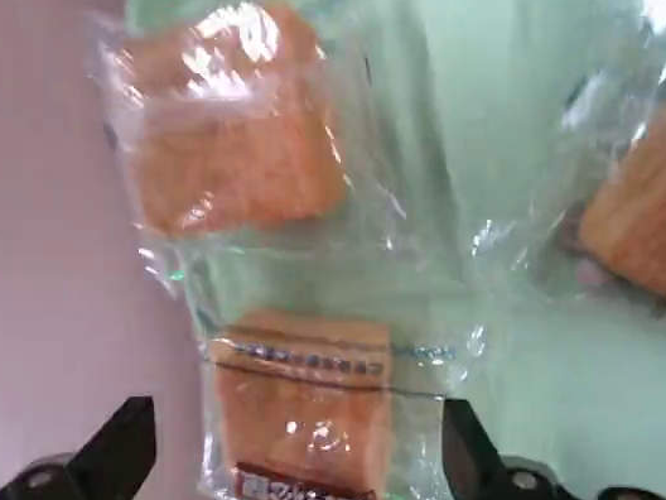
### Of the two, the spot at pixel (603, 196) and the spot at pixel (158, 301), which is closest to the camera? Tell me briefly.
That's the spot at pixel (603, 196).

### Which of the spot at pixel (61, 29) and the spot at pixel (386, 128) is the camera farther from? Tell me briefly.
I think the spot at pixel (61, 29).

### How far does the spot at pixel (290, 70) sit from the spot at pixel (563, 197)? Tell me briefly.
Straight line: 11.7cm.

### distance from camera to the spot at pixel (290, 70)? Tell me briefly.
Its depth is about 16.6cm.

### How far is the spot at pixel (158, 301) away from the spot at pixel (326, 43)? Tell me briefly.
The distance is about 16.0cm.

